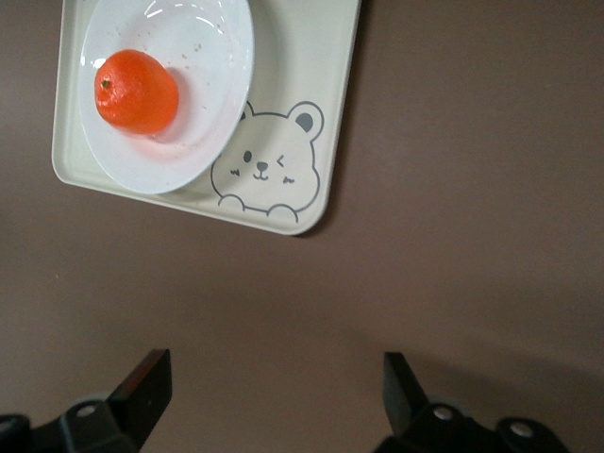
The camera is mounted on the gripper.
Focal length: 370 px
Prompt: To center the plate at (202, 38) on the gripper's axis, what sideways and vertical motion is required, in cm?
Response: 8.5 centimeters to the left, 21.8 centimeters up.

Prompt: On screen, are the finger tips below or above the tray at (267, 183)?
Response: Below.

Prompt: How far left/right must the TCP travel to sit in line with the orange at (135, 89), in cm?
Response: 13.5 centimeters to the left.

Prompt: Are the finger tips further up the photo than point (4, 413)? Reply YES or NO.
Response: YES.

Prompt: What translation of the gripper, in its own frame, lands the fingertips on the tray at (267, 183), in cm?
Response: 2.0 centimeters to the left, 8.0 centimeters up, 16.9 centimeters forward.

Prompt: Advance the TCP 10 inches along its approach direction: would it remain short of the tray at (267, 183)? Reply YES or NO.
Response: NO.

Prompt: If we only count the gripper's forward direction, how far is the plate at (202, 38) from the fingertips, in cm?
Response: 21.0 centimeters.

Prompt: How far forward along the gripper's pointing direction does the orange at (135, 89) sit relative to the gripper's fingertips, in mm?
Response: 173 millimeters.

